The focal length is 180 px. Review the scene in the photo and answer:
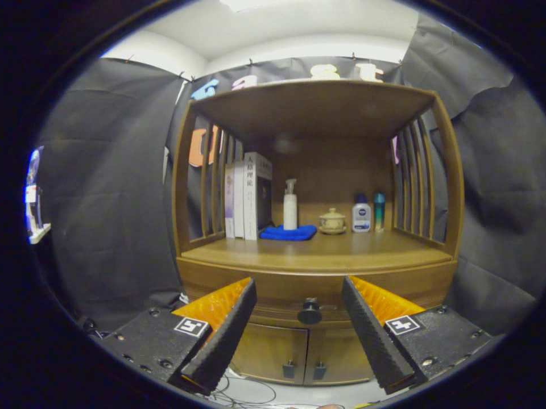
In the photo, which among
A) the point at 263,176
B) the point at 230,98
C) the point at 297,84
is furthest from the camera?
the point at 263,176

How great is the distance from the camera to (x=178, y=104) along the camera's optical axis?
44.50 inches

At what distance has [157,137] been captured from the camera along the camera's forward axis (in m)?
0.985

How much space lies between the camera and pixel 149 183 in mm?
966

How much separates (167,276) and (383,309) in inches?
52.28

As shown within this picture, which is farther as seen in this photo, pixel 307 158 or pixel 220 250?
pixel 307 158

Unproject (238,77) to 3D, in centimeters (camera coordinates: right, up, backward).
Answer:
(-34.3, 118.6, -111.7)

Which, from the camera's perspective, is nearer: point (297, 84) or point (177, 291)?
point (297, 84)

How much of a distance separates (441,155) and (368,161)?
0.574 meters

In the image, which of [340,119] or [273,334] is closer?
[273,334]

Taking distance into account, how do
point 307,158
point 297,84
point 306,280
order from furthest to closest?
1. point 307,158
2. point 297,84
3. point 306,280

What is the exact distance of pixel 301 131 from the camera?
0.542 m

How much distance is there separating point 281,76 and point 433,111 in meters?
1.206

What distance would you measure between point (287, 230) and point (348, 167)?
32.0 cm

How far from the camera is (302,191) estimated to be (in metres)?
0.610

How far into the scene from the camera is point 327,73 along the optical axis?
0.931m

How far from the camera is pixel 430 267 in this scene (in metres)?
0.198

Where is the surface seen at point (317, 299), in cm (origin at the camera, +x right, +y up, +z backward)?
(6.6, -17.4, -25.0)

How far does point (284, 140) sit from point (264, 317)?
24.14 inches

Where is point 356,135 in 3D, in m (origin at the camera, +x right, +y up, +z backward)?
(0.271, 0.271, -0.529)

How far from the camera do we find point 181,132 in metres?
0.342

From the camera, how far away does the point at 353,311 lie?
0.333ft

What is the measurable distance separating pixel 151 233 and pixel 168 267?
0.289 m
